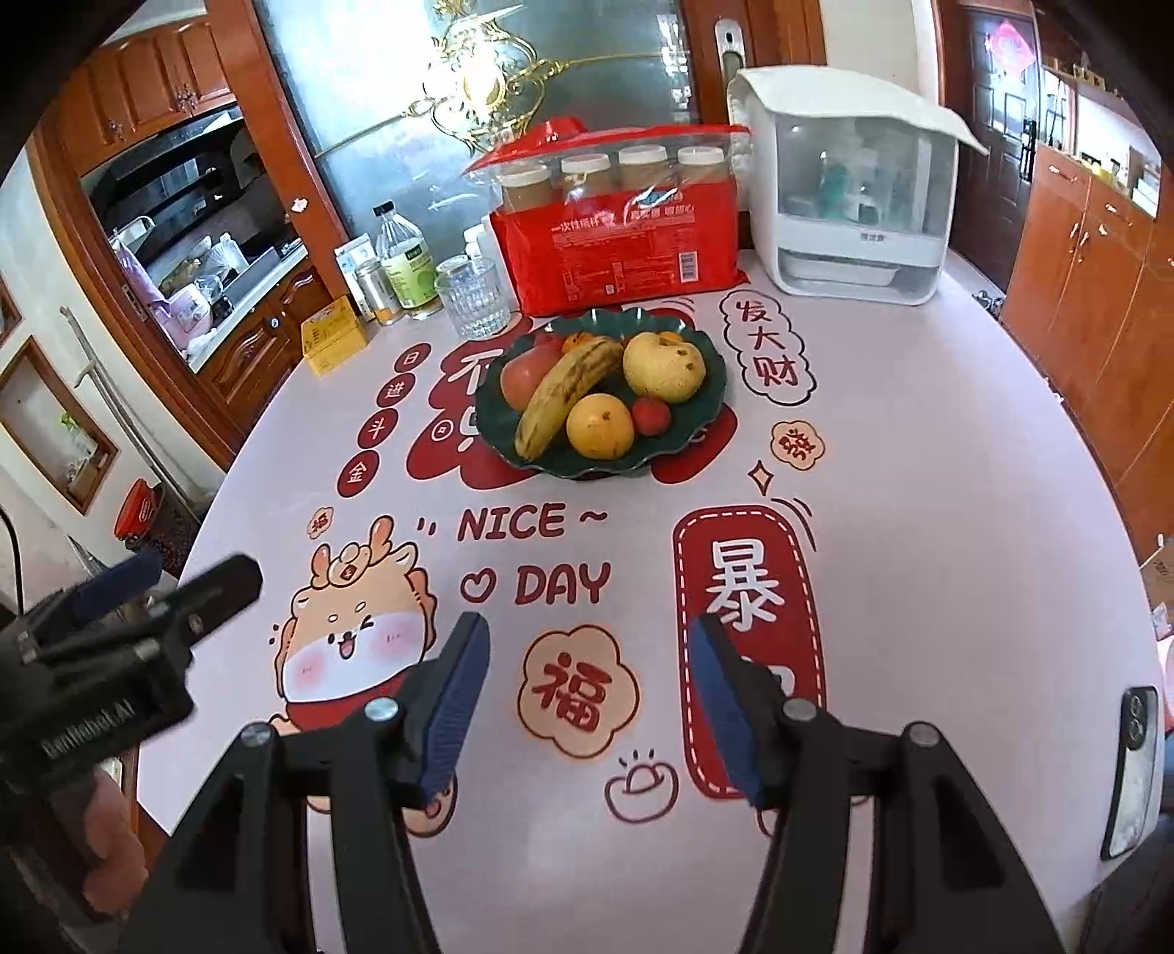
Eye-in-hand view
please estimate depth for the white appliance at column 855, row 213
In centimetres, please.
I'd say 36.5 centimetres.
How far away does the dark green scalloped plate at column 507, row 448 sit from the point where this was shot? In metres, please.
Close to 0.380 metres.
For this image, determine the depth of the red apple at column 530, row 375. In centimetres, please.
About 38.2 centimetres from the camera.
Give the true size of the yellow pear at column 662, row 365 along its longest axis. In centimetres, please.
My estimate is 7.2 centimetres.
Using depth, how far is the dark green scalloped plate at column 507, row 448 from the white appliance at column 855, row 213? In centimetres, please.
Best guess: 47.2 centimetres.
